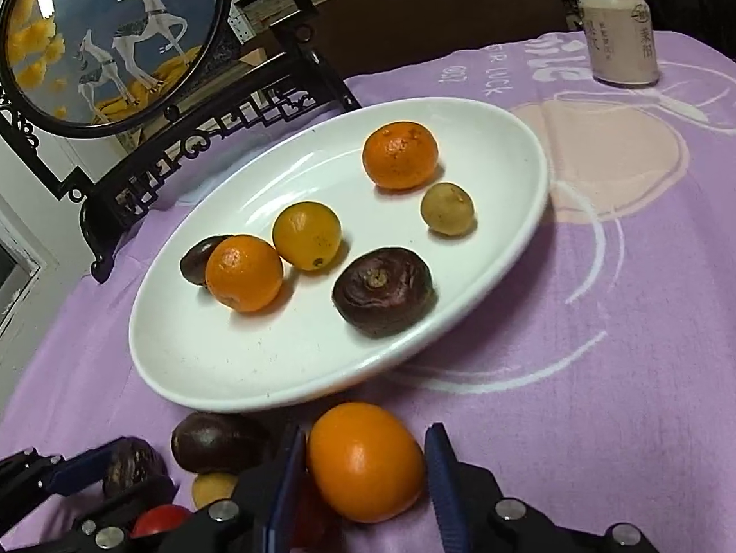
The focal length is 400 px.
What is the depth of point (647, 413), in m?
0.103
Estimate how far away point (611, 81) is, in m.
0.237
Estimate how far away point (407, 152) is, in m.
0.206
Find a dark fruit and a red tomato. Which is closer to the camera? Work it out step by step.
Dark fruit: at (386, 289), depth ≈ 15.1 cm
Red tomato: at (165, 517), depth ≈ 12.6 cm
Comparison: 12.6 < 15.1
Answer: red tomato
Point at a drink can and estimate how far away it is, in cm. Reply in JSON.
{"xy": [622, 67], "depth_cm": 21.7}
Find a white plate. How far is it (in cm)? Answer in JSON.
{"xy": [204, 355], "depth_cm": 20.3}
